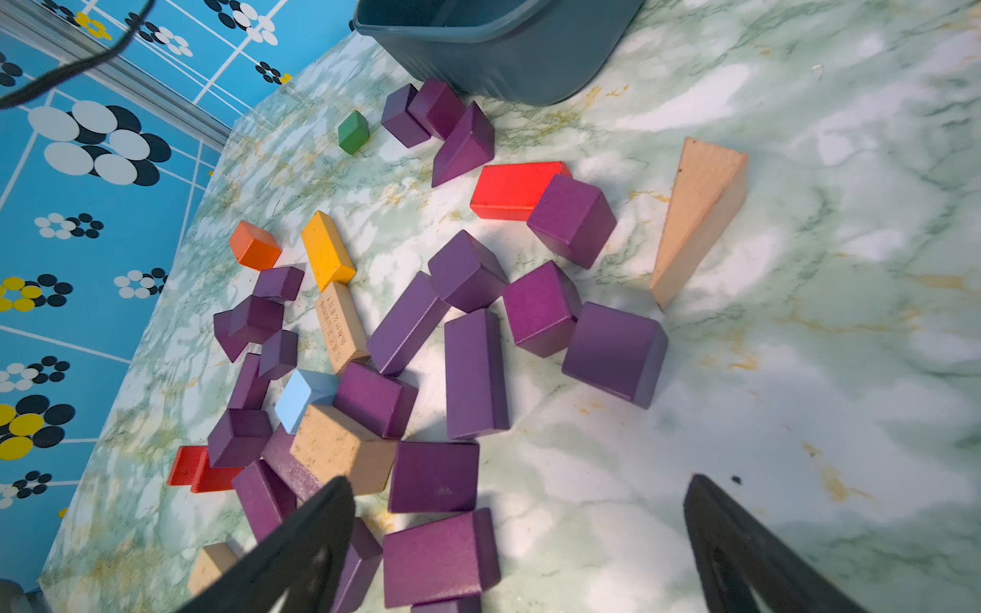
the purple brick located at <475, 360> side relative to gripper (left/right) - Left.
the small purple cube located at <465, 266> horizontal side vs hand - Left.
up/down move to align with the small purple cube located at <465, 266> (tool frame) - 21 mm up.
